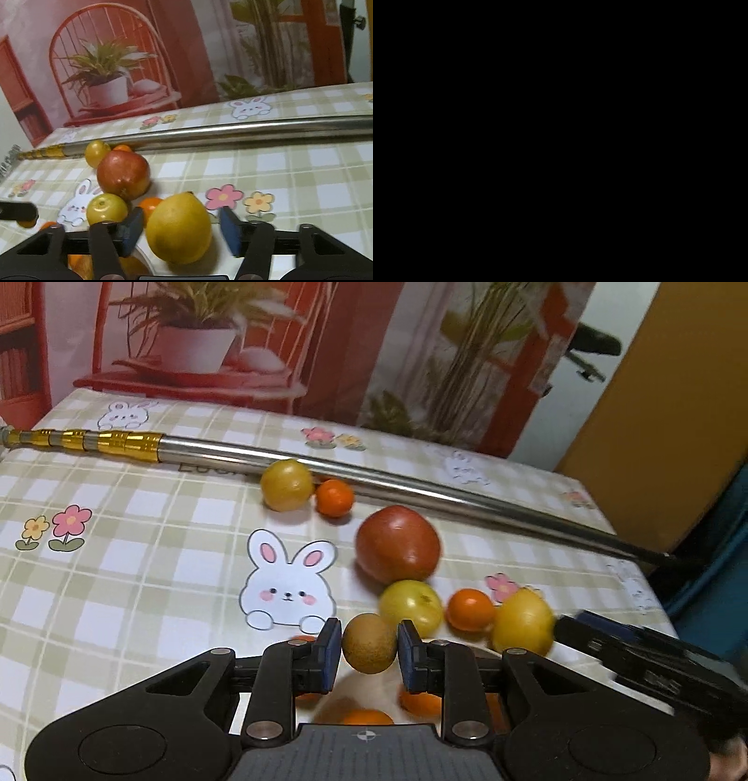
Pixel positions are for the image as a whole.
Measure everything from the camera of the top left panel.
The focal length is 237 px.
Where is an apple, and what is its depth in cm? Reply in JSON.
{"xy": [124, 175], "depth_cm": 26.5}
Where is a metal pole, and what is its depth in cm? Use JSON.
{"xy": [256, 129], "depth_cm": 29.4}
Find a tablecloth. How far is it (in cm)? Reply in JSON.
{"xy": [319, 188], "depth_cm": 21.2}
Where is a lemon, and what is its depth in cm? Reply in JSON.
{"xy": [180, 227], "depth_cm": 17.4}
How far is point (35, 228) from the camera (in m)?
0.300
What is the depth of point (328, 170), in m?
0.225
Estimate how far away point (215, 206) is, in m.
0.244
